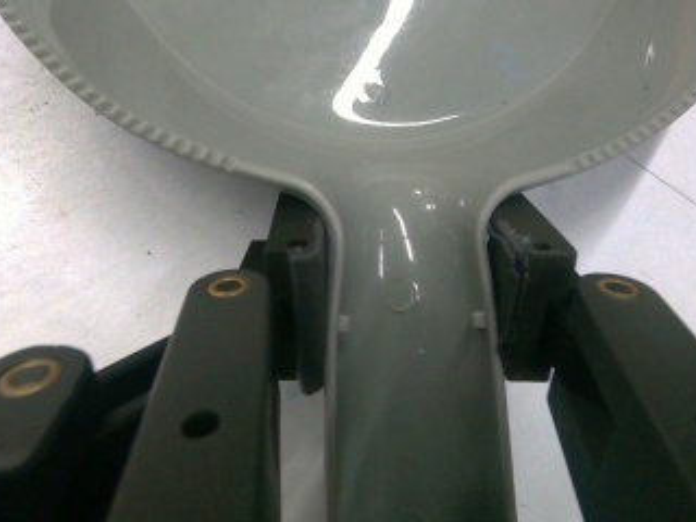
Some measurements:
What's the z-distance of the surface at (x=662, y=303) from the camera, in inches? 2.6
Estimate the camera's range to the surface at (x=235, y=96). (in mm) 106
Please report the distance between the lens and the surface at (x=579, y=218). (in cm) 11.3
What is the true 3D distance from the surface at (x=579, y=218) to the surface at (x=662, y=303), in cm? 5.1
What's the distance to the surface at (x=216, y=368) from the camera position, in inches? 2.2
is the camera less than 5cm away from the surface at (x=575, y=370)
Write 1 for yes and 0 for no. 0
